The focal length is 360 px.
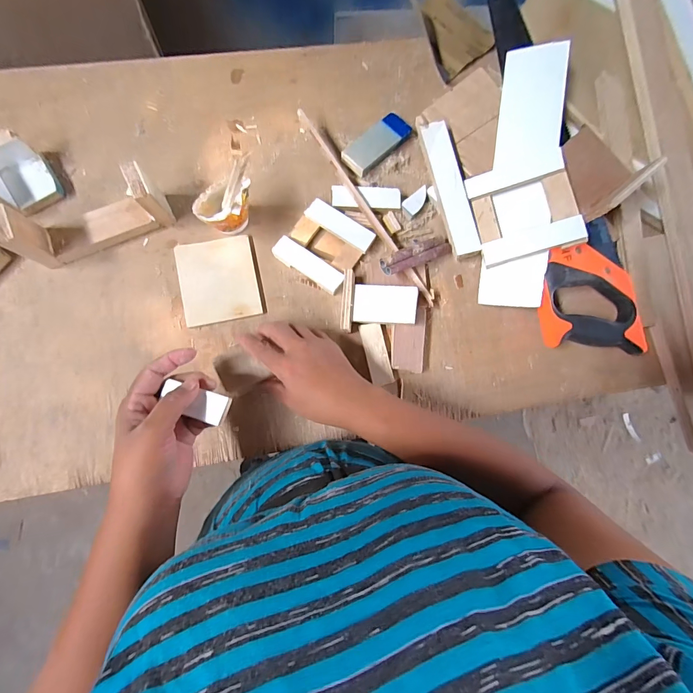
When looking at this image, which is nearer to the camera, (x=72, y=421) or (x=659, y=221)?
(x=72, y=421)

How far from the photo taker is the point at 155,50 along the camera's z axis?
63.3 cm

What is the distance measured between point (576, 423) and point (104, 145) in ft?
4.843

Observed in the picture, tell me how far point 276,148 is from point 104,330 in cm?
30.8

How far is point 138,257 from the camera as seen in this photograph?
0.439 meters

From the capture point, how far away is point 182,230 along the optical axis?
448mm

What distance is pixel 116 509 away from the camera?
0.284 m

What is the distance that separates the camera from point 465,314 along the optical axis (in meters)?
0.460

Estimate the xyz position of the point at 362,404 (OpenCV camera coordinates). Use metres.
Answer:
(0.016, 0.058, 0.359)

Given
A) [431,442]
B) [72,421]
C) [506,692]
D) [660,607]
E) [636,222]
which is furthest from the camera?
[636,222]

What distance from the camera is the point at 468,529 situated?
0.721 ft

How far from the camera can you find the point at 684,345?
0.453 meters

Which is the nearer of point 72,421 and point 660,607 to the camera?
point 660,607

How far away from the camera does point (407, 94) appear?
49.3cm

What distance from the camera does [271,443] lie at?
0.424 metres

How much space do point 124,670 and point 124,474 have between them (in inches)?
5.30

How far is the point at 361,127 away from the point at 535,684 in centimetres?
54.4

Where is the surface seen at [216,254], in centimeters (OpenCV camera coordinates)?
(-15.9, -11.2, 44.0)

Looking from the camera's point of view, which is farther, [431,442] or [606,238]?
[606,238]

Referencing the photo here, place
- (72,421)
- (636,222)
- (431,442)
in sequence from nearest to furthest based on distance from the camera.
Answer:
1. (431,442)
2. (72,421)
3. (636,222)

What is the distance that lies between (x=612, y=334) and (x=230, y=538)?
463 millimetres

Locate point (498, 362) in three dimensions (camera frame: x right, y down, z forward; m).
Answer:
(0.192, 0.021, 0.454)

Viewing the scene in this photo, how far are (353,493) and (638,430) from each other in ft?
4.781
